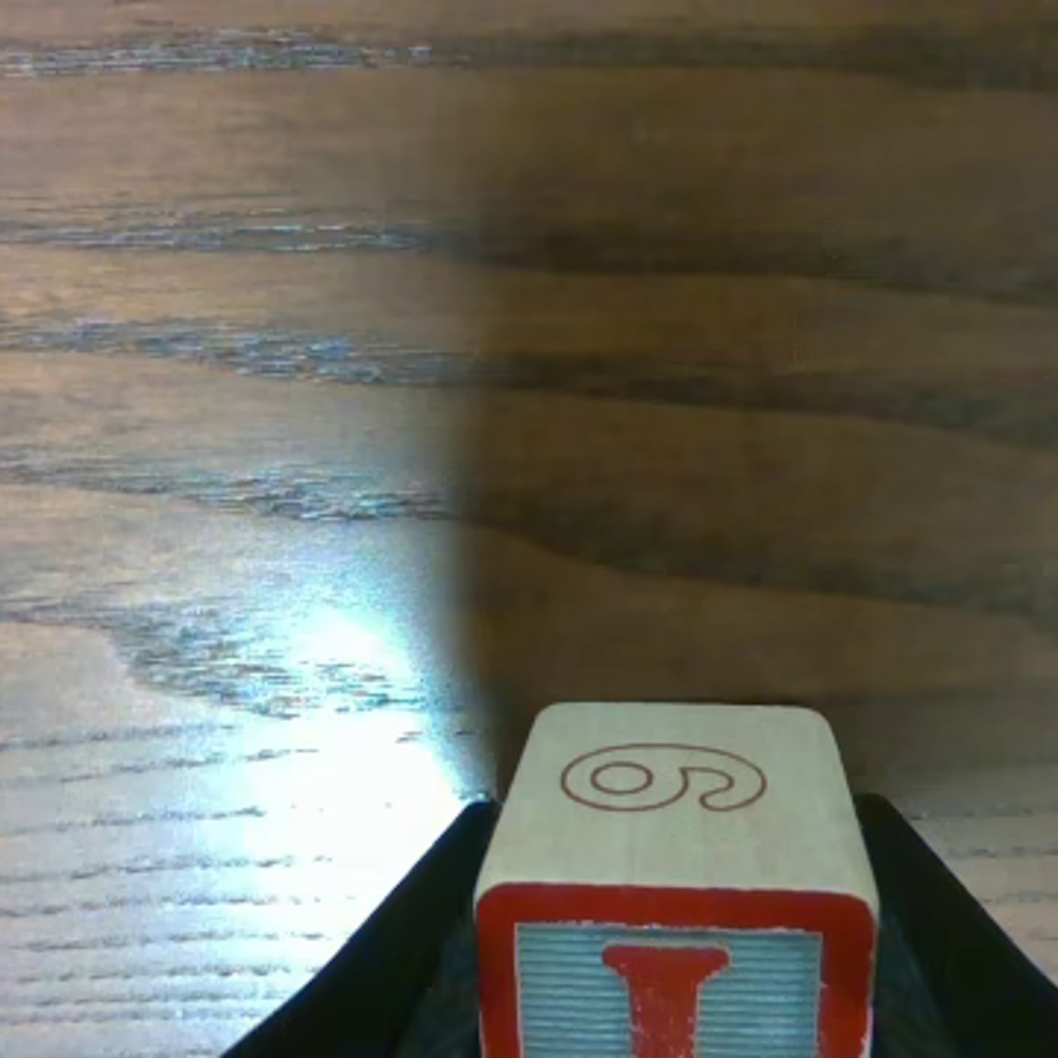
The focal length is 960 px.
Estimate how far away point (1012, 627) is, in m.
0.097
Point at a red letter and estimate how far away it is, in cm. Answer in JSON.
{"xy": [662, 971], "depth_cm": 7.0}
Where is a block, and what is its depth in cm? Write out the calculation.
Location: (677, 886)
Endpoints: (480, 880), (871, 880)
Span in the image = 871 - 480 = 391 px
True span ≈ 2.9 cm
Distance = focal length * true span / span in the image = 960 * 2.9 / 391 = 7.1 cm
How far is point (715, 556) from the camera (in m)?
0.094
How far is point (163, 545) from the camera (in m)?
0.094
